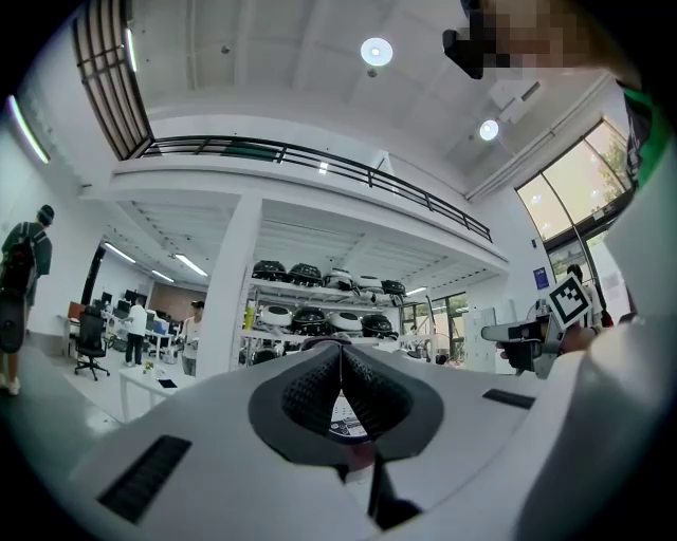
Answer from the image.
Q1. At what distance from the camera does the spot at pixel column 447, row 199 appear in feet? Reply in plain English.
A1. Roughly 11.5 feet.

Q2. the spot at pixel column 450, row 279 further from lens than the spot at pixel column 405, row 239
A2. yes

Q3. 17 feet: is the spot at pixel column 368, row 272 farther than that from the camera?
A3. no

